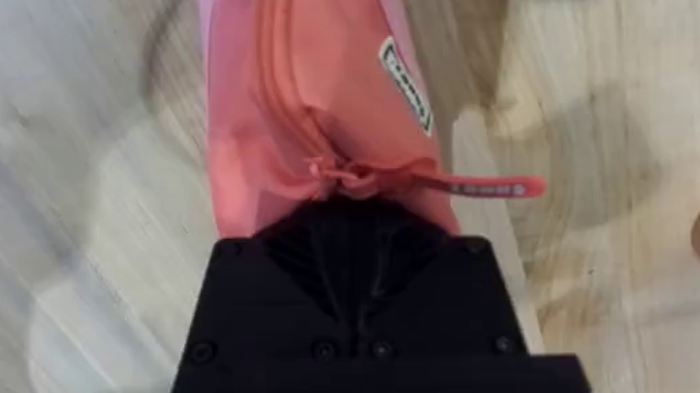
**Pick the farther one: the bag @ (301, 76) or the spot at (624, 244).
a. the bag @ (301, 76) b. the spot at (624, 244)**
b

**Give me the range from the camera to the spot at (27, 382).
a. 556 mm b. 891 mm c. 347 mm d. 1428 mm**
c

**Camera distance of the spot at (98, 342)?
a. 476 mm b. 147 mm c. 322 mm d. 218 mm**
c

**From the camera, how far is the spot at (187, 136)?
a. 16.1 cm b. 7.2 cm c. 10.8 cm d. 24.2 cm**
d

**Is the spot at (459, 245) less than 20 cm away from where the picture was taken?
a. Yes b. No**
a

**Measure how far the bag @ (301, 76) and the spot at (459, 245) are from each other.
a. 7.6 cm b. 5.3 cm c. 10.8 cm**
a

